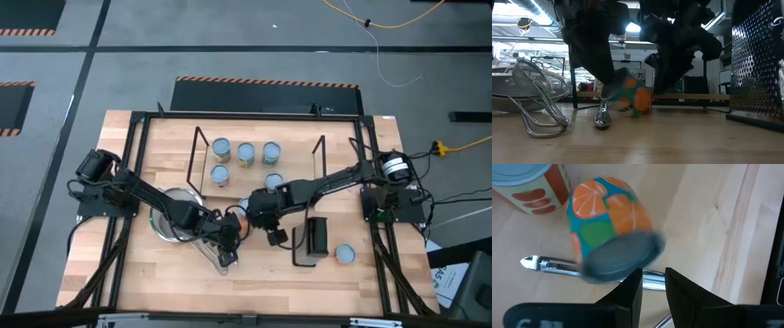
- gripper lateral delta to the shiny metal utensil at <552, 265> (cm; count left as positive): +8.9
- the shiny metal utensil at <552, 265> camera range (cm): 13.2
